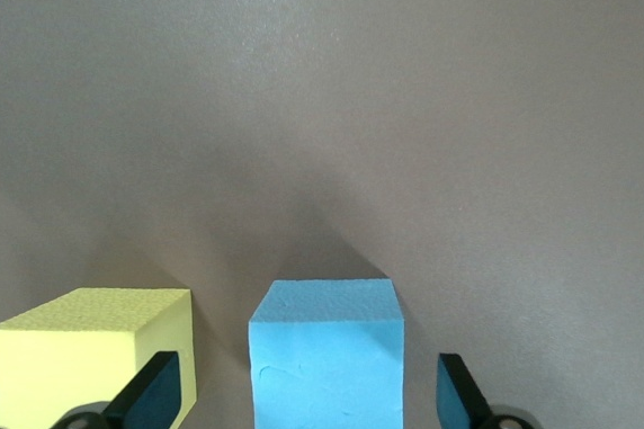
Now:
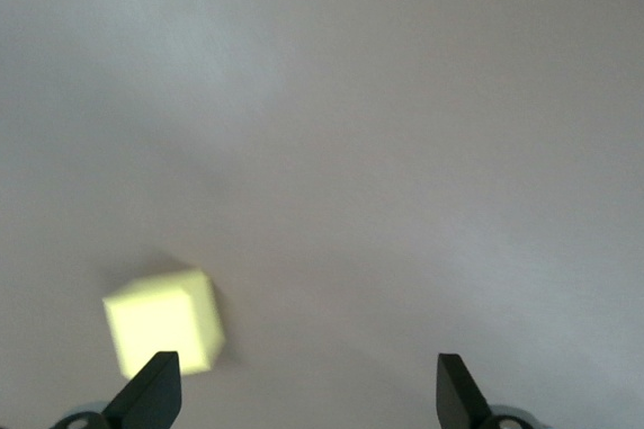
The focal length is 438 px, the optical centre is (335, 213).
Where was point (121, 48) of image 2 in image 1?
out of view
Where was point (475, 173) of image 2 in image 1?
out of view
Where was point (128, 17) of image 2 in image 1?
out of view
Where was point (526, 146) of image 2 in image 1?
out of view
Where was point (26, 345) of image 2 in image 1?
out of view
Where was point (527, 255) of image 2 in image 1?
out of view
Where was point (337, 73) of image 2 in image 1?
out of view
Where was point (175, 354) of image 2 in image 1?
on the gripper
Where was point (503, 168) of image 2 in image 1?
out of view
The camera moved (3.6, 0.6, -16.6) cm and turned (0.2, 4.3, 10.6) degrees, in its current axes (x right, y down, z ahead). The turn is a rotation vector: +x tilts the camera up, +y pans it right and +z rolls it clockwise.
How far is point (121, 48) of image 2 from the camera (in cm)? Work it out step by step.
In image 1: out of view, so can't triangulate
Estimated depth: about 36.3 cm
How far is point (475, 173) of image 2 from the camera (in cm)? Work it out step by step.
In image 1: out of view, so can't triangulate
Estimated depth: about 39.0 cm
